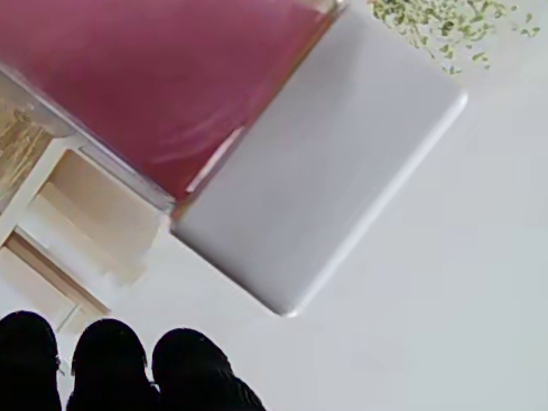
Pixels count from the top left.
Give me the range from the camera to the spot at (447, 399).

about 68.7 centimetres

Checking: how far is the spot at (0, 34) from my camera right now?

about 11.0 centimetres

Please determine how far apart the spot at (0, 34) and the spot at (449, 141) are.

about 54.8 centimetres

If you stretched a string from the spot at (352, 56) straight to the spot at (480, 185), how long would it be?

about 53.3 centimetres

For this photo, is the spot at (352, 56) or the spot at (480, 185) closer to the camera?

the spot at (352, 56)

How far off is the spot at (492, 285) from whoever took this picture?

about 65.2 centimetres

Could you estimate how far the spot at (542, 99) is from the camera?

about 60.4 centimetres

Quick one: depth of the spot at (449, 141)?

about 61.5 centimetres

